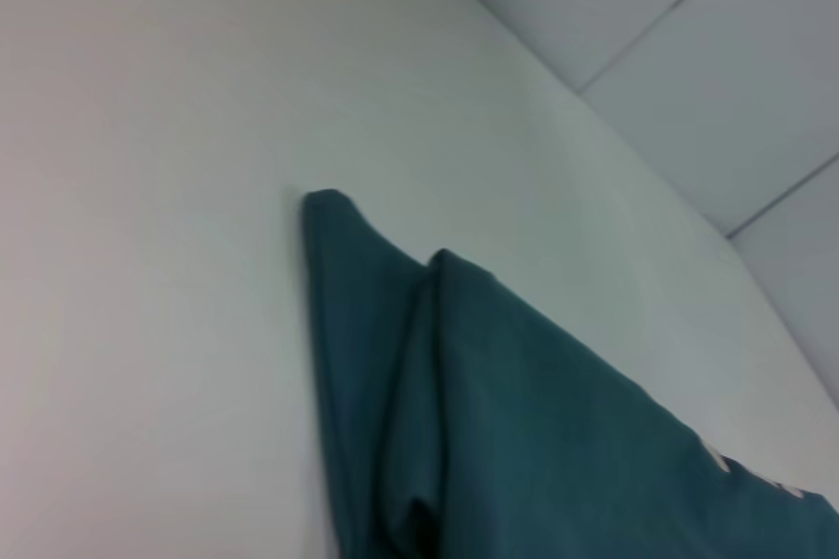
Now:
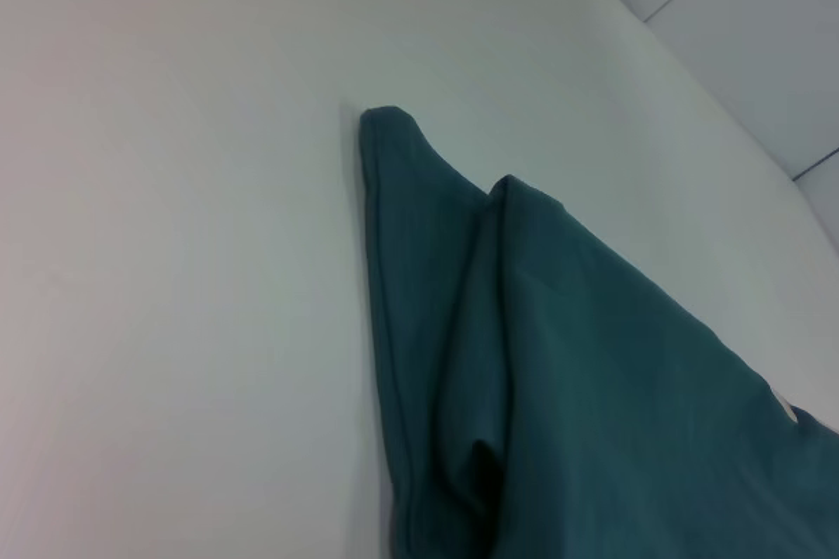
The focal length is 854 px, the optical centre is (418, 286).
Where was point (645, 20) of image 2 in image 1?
[578, 91]
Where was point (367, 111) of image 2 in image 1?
[308, 194]
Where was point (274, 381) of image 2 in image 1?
[220, 448]
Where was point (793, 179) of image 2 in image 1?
[726, 236]
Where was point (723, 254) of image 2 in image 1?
[656, 312]
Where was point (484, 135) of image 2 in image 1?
[421, 208]
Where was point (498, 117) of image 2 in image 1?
[434, 190]
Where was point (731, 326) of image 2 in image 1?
[665, 380]
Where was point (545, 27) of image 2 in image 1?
[480, 103]
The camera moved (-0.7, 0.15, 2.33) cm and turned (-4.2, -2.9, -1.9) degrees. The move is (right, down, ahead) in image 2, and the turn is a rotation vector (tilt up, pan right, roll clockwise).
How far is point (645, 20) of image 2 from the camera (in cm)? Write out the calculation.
In image 1: (578, 91)
Lens distortion: small
Corrected for the turn = (578, 91) rotated by (4.2, 2.9, 1.9) degrees = (635, 28)
Disparity in x = 635 - 645 = -10 px
Pixels from centre = 635 - 418 = 217 px
Depth = (focal length * move right - pixels from centre * move ahead) / disparity = (854 * (-0.7) - 217 * 2.33) / (-10) = (-597.8 - 505.61) / (-10) = -1103.41 / (-10) = 110.3 cm
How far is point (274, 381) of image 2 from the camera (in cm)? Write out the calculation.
In image 1: (220, 448)
Lens distortion: small
Corrected for the turn = (220, 448) rotated by (4.2, 2.9, 1.9) degrees = (263, 377)
Disparity in x = 263 - 274 = -11 px
Pixels from centre = 263 - 418 = -155 px
Depth = (focal length * move right - pixels from centre * move ahead) / disparity = (854 * (-0.7) - (-155) * 2.33) / (-11) = (-597.8 - (-361.15)) / (-11) = -236.65 / (-11) = 21.5 cm
